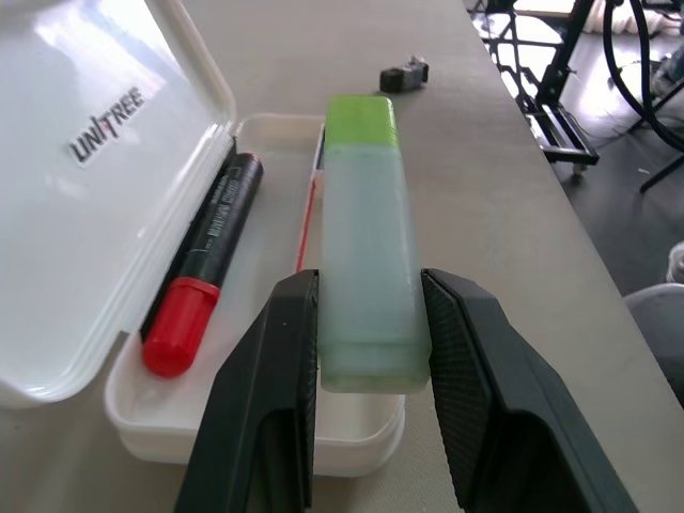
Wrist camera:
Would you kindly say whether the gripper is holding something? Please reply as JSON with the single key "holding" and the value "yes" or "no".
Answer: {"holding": "yes"}
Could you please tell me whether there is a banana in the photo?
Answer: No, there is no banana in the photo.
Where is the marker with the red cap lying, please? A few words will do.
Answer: In the open white box
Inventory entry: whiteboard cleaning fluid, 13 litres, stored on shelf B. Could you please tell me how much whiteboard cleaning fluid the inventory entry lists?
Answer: The entry lists 13 litres of whiteboard cleaning fluid.
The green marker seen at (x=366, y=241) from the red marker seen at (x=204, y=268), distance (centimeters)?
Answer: About 7.8 cm.
